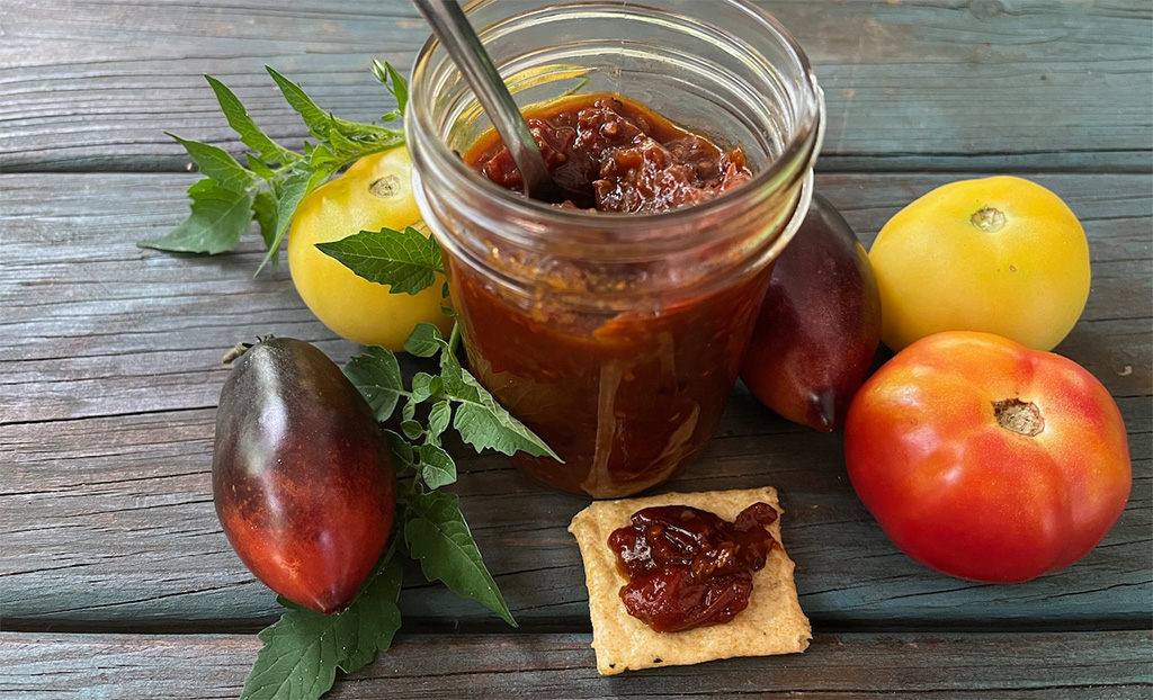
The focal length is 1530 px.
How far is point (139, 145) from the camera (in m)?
0.433
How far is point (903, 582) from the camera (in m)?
0.352
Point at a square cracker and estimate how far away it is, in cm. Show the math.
Position in the image: (698, 644)
Endpoints: (584, 574), (804, 613)
Span in the image = sqrt((804 - 584)^2 + (613 - 574)^2) = 223 px
True span ≈ 4.9 cm
Depth = focal length * true span / span in the image = 1530 * 4.9 / 223 = 33.6 cm
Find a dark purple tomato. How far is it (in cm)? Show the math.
Position in the image: (302, 474)
Endpoints: (273, 338), (330, 610)
Span in the image = sqrt((330 - 273)^2 + (610 - 338)^2) = 278 px
True span ≈ 5.9 cm
Depth = focal length * true span / span in the image = 1530 * 5.9 / 278 = 32.5 cm
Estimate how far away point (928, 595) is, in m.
0.350
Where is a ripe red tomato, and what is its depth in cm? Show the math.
Position in the image: (989, 457)
Endpoints: (848, 418), (1126, 496)
Span in the image = sqrt((1126 - 848)^2 + (496 - 418)^2) = 289 px
True span ≈ 6.3 cm
Depth = focal length * true span / span in the image = 1530 * 6.3 / 289 = 33.4 cm
